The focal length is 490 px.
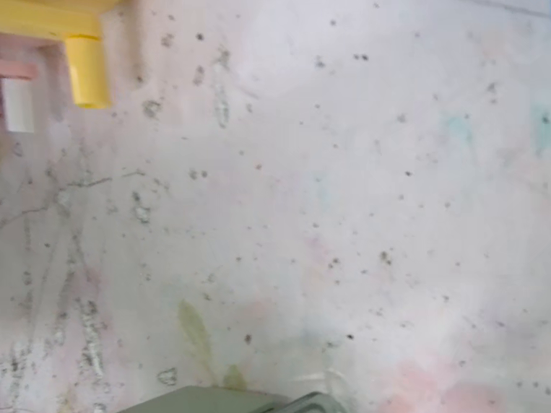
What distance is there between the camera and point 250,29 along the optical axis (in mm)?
163

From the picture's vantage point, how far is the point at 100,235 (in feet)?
0.81

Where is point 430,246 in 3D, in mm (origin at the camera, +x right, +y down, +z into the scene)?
(38, 9, 117)

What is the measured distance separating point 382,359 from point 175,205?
0.332ft

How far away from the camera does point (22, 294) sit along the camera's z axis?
0.32m

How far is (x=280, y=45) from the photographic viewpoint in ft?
0.50

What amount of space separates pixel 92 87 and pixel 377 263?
114 mm

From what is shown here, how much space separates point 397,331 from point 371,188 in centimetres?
3.7

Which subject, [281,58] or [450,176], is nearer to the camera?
[450,176]

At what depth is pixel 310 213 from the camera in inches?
5.85

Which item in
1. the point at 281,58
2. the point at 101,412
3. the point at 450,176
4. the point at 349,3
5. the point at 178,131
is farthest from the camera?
the point at 101,412

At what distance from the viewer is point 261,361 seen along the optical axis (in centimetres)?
17.1

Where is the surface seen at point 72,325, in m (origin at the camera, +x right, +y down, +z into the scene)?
(-0.094, 0.057, 0.278)

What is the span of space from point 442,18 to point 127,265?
0.547ft

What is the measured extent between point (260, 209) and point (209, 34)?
0.06 metres

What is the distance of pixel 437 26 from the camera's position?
11.3 centimetres

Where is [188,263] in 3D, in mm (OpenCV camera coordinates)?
(-29, 20, 198)

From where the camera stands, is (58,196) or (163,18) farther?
(58,196)

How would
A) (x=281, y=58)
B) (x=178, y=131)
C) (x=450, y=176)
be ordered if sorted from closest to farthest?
(x=450, y=176), (x=281, y=58), (x=178, y=131)

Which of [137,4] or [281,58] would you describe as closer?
[281,58]

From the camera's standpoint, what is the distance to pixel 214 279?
0.614 feet

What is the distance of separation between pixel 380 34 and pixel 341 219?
0.05 meters

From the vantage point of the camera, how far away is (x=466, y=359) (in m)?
0.11
